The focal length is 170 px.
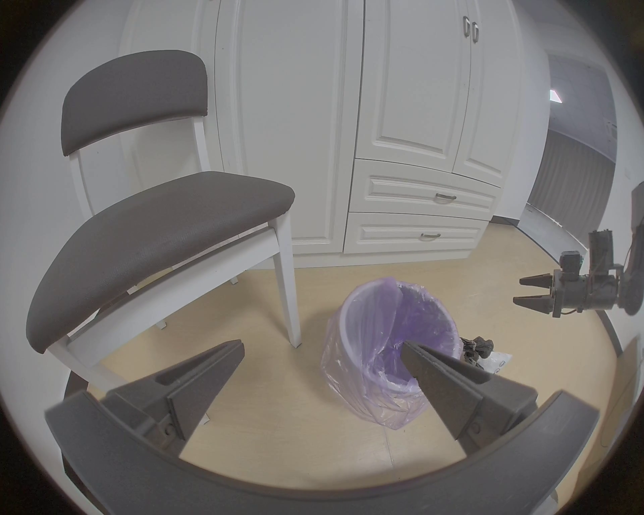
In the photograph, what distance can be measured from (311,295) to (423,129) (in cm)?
69.4

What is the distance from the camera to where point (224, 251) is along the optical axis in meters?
0.19

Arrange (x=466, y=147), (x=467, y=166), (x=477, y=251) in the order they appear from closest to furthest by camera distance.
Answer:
1. (x=466, y=147)
2. (x=467, y=166)
3. (x=477, y=251)

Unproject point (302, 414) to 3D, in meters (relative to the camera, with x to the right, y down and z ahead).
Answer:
(-0.047, 0.378, 0.329)

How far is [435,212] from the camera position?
624mm

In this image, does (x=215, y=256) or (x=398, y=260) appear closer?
(x=215, y=256)

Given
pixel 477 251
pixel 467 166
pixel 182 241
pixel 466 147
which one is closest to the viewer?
pixel 182 241

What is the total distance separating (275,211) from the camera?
192mm

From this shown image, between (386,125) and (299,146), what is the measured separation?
269 mm

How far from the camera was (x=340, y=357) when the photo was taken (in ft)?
0.80

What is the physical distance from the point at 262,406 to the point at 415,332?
0.41m

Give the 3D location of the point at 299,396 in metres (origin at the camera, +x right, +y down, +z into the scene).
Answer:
(-0.056, 0.349, 0.366)

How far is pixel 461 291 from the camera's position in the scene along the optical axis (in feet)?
2.15

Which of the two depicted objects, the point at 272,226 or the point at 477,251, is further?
the point at 477,251

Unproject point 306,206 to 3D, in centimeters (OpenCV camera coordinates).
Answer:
(-5.1, -17.3, 56.7)

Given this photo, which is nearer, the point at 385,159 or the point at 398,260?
the point at 385,159

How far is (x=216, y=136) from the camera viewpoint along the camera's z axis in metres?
0.39

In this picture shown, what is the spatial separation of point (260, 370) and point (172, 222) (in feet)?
1.45

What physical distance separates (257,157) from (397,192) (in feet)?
1.55

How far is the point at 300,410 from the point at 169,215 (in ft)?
1.55

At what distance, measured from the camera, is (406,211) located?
612 millimetres

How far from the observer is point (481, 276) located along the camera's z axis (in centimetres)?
73.0

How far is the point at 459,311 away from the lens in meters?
0.57
